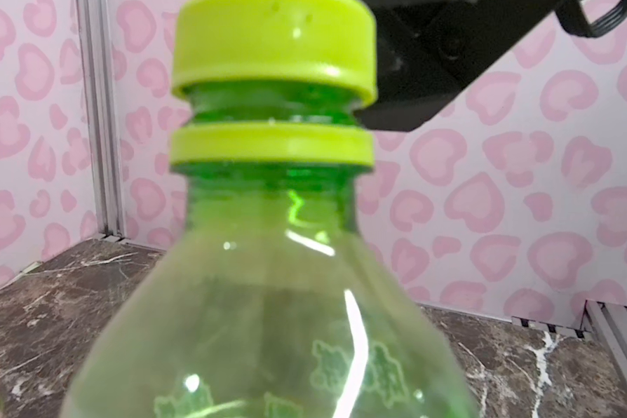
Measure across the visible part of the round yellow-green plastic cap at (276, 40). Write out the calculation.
Physical size: about 2.8 cm
Opposite edges: (175, 35), (374, 45)
Size in the image = sqrt((374 - 175)^2 + (45 - 35)^2) = 199 px
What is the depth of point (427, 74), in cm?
13.6
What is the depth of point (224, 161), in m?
0.062
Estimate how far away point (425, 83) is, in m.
0.135
